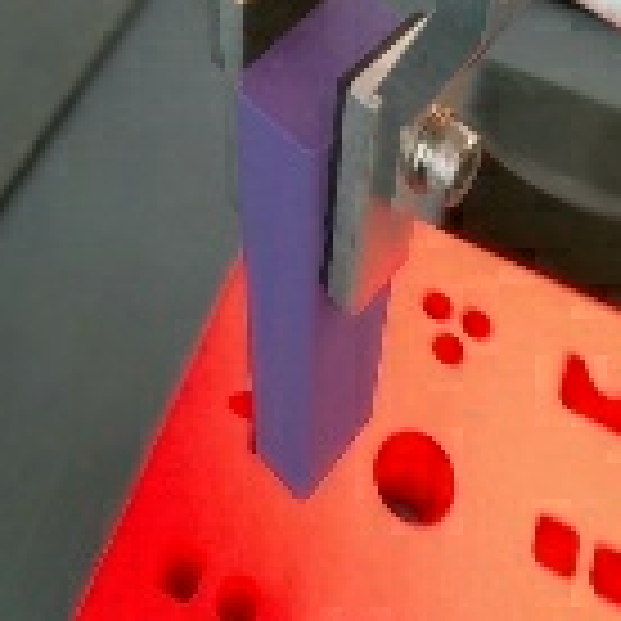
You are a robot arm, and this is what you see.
* **depth of point column 407, row 573:** 11 in
* **more distant of the red block at column 402, row 569 / point column 137, row 204:** point column 137, row 204
